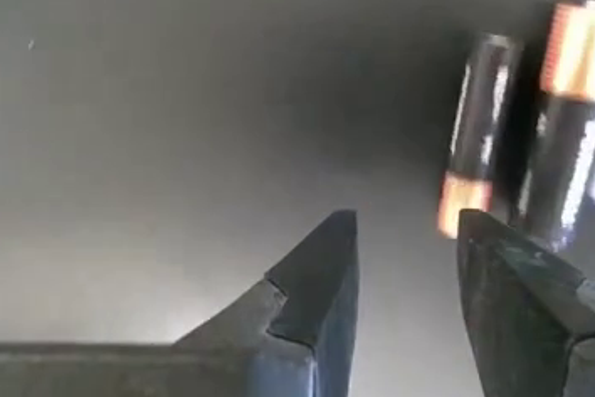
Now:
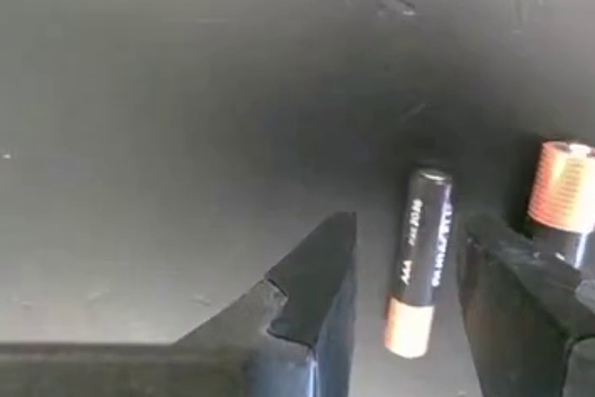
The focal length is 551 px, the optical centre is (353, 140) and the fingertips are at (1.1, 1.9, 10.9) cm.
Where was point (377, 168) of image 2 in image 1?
[423, 40]
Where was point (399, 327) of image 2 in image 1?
[452, 204]
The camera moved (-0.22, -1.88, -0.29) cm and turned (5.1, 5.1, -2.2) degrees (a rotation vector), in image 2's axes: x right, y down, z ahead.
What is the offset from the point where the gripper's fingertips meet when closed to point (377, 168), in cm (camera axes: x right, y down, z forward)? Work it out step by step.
Same point in image 1: (423, 40)
Lens distortion: small
With the camera's turn undone = (423, 40) rotated by (-5.1, -5.1, 2.2) degrees = (376, 92)
Parallax in y = 92 - 168 = -76 px
Pixels from centre = 92 - 140 = -48 px
Depth = (focal length * move down - pixels from centre * move ahead) / parallax = (551 * (-1.88) - (-48) * (-0.29)) / (-76) = (-1035.88 - 13.92) / (-76) = -1049.8 / (-76) = 13.8 cm
Right of the camera = (x - centre x) * depth / focal length = (377 - 353) * 13.8 / 551 = 0.6 cm
Down from the camera = (y - centre y) * depth / focal length = (168 - 140) * 13.8 / 551 = 0.7 cm
From the fingertips = (right, down, depth) - fingertips = (0.6, 0.7, 13.8) - (1.1, 1.9, 10.9) = (-0.5, -1.2, 2.9) cm
If I closed now, would that point be between the fingertips? no
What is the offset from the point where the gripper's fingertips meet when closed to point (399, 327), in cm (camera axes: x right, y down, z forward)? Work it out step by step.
Same point in image 1: (452, 204)
Lens distortion: small
With the camera's turn undone = (452, 204) rotated by (-5.1, -5.1, 2.2) degrees = (400, 256)
Parallax in y = 256 - 327 = -71 px
Pixels from centre = 256 - 140 = 116 px
Depth = (focal length * move down - pixels from centre * move ahead) / parallax = (551 * (-1.88) - 116 * (-0.29)) / (-71) = (-1035.88 - (-33.64)) / (-71) = -1002.24 / (-71) = 14.1 cm
Right of the camera = (x - centre x) * depth / focal length = (399 - 353) * 14.1 / 551 = 1.2 cm
Down from the camera = (y - centre y) * depth / focal length = (327 - 140) * 14.1 / 551 = 4.8 cm
From the fingertips = (right, down, depth) - fingertips = (1.2, 4.8, 14.1) - (1.1, 1.9, 10.9) = (0.1, 2.9, 3.2) cm
If I closed now, would that point be between the fingertips? no
